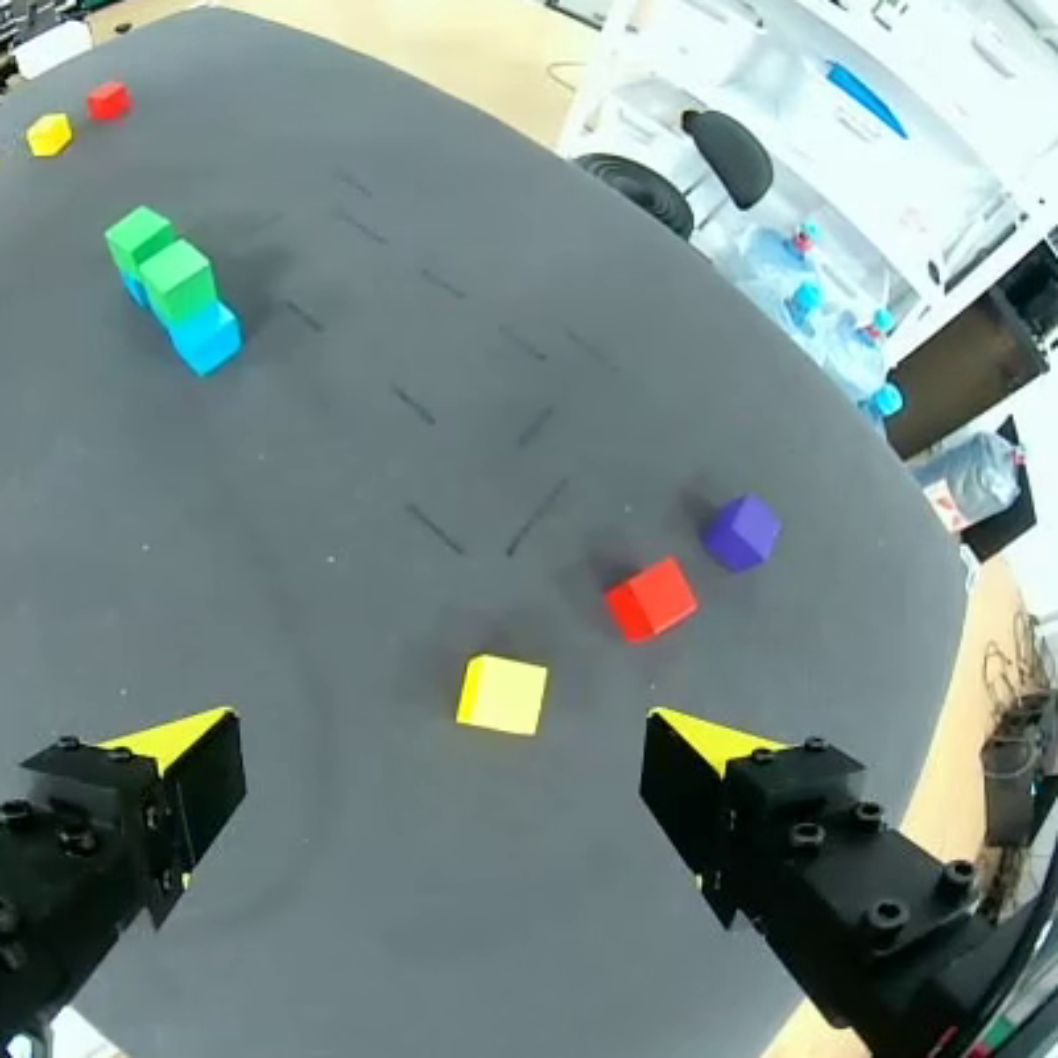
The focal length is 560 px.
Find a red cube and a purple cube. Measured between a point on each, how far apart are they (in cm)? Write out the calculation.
Red cube: pixel (650, 602), depth ~ 25.8 cm
Purple cube: pixel (737, 529), depth ~ 28.3 cm
Difference in the image plane ~ 7.1 cm
Depth difference = 28.3 - 25.8 = 2.5 cm
Distance = sqrt(difference in the image plane**2 + depth difference**2) = sqrt(7.1**2 + 2.5**2) = 7.5 cm
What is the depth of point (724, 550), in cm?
30.1
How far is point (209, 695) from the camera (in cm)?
23.4
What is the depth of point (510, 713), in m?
0.229
